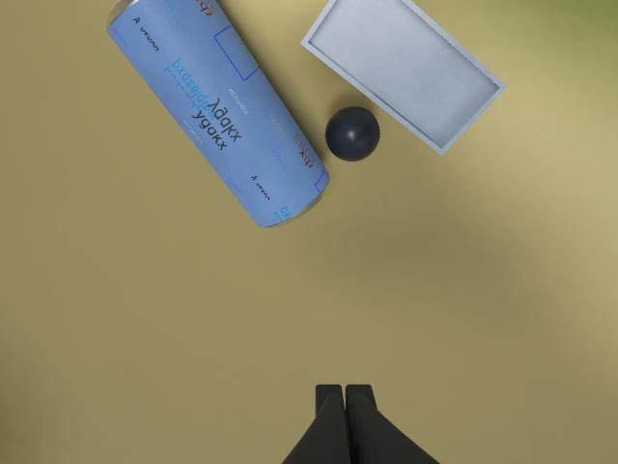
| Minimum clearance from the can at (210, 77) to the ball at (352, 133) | 0.8 cm |
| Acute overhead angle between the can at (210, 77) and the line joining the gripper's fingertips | 57° |
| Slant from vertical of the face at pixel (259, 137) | 61° |
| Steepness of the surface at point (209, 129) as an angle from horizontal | 12° |
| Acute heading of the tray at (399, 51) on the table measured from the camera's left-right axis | 36° |
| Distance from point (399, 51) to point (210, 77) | 10.5 cm |
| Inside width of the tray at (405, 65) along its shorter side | 4.4 cm |
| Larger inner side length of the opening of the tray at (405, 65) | 9.9 cm |
